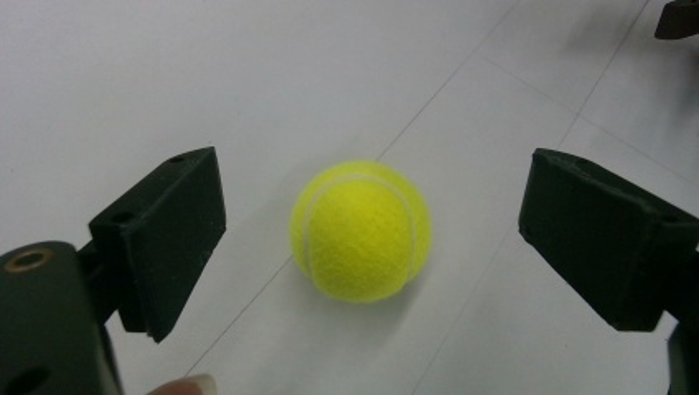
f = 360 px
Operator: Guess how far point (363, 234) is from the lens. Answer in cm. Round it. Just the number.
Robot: 14
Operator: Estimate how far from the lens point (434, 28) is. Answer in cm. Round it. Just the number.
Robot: 29
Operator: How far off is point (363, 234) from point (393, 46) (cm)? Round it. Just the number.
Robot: 19
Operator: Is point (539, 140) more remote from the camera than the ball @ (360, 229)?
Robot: yes
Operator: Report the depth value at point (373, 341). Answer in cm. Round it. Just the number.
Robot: 18
